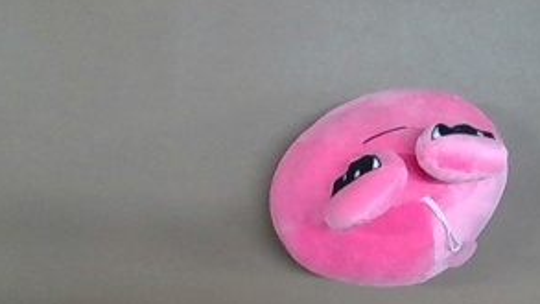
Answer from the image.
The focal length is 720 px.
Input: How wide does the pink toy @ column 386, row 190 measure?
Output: 180 mm
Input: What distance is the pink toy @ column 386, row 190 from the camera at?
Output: 452 mm
